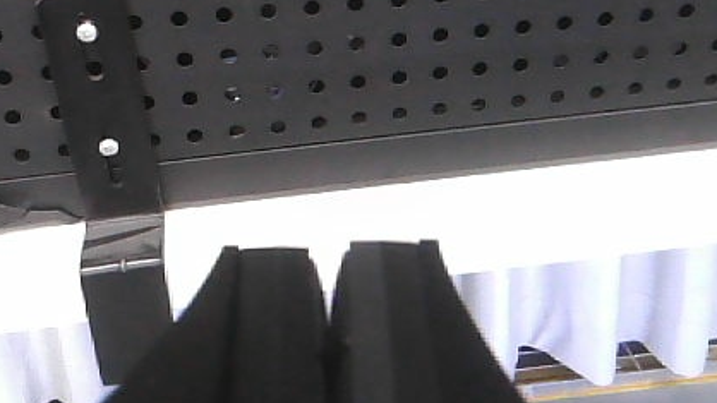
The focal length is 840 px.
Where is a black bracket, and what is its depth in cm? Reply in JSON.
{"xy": [84, 23], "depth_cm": 29.4}
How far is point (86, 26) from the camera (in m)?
0.294
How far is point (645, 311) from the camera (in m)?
1.352
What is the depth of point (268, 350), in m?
0.087
